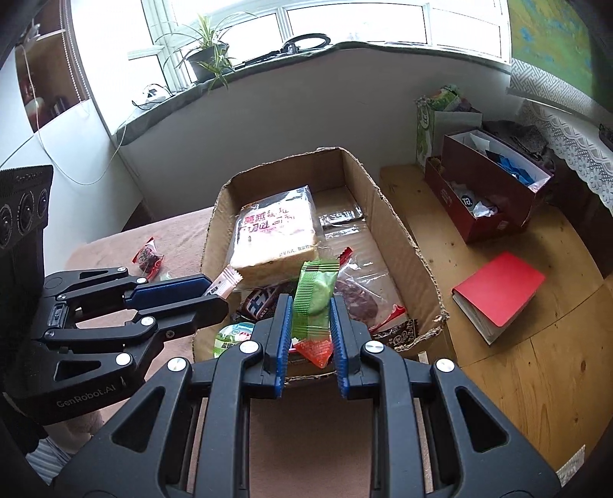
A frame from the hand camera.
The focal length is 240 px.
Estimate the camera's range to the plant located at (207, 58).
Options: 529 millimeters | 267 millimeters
529 millimeters
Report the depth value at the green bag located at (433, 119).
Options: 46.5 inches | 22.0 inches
22.0 inches
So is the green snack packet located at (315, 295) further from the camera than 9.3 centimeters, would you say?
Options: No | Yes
Yes
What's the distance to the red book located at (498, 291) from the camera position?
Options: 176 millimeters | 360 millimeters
360 millimeters
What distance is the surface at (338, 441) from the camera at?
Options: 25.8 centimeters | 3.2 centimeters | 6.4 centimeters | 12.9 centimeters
12.9 centimeters
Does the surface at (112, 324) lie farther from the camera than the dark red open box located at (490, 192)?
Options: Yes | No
No
